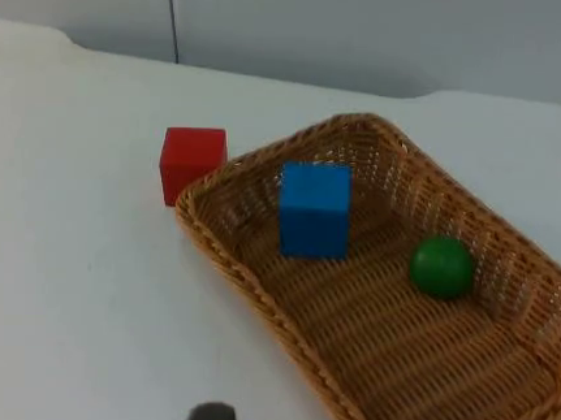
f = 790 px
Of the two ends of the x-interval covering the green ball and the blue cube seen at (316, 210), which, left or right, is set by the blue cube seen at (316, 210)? left
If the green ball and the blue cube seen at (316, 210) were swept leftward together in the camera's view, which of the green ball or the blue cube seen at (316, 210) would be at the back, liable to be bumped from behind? the green ball
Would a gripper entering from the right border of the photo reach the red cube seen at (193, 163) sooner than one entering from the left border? no
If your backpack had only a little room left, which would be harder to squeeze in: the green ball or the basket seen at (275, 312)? the basket
